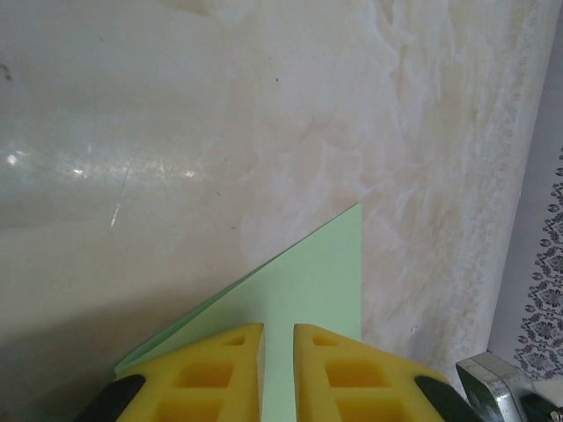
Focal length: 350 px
- If you measured from the camera, how much farther would point column 405, row 238 be than the flat paper at column 317, row 281 (centimeters)? Leave out the unit.
= 6.0
- Find the depth of point column 142, row 207. Give it in centimeters. Leave out the unit.
= 6.6
- Checking: how far is point column 463, row 216 from my camera right now (centimeters)? Leave out the unit.
= 27.0
- What's the straight distance from point column 137, row 368 over to the flat paper at column 317, row 281 (centimeters)? Leave out the unit.
= 6.6
